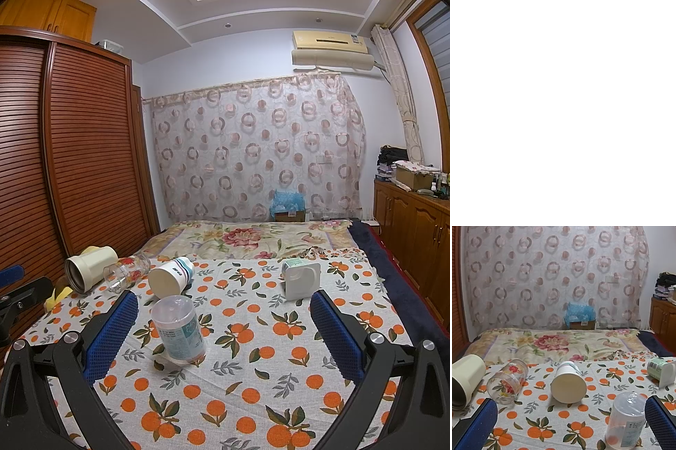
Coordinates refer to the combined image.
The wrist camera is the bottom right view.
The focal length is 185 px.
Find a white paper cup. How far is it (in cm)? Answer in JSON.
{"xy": [568, 385], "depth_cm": 34.9}
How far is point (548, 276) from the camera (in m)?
2.072
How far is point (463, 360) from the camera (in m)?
0.367
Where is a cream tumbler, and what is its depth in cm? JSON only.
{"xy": [458, 381], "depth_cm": 29.1}
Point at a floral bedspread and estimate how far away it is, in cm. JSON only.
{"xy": [560, 344], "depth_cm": 134.7}
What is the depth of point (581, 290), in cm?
218.0
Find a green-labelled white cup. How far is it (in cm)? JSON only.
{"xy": [662, 371], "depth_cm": 39.1}
